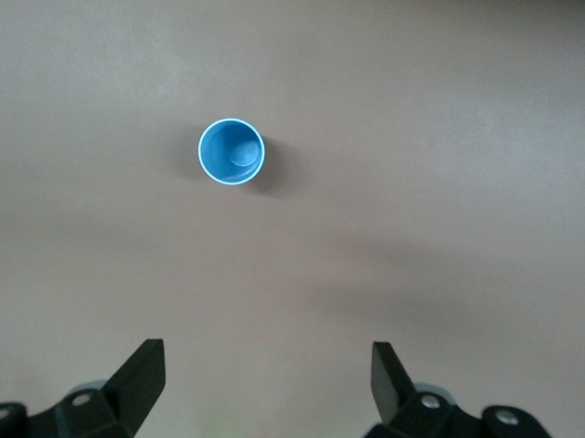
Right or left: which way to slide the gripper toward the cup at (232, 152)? left
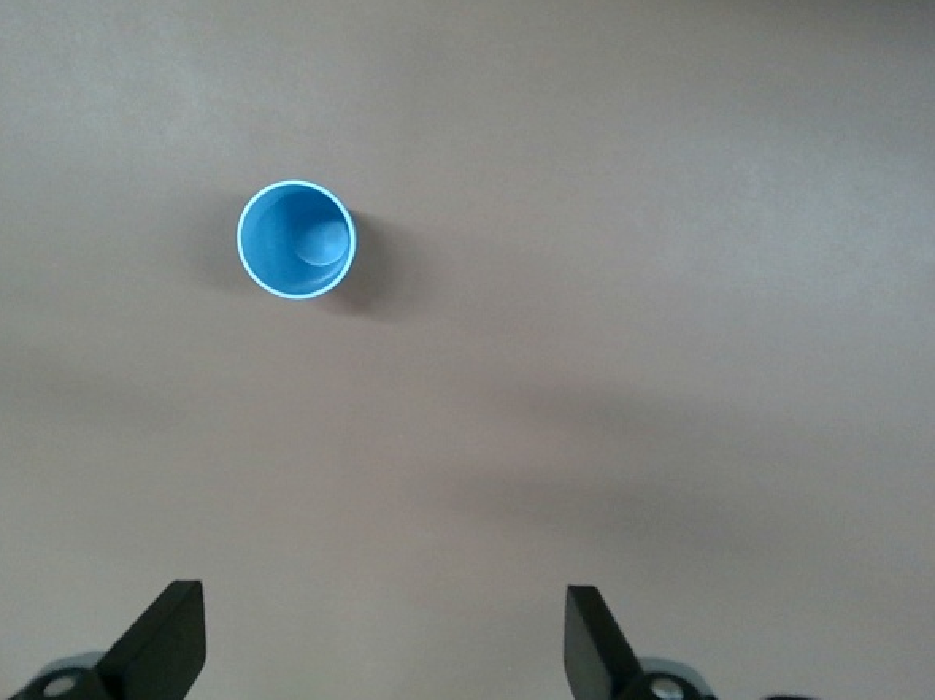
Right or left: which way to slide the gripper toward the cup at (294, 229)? left
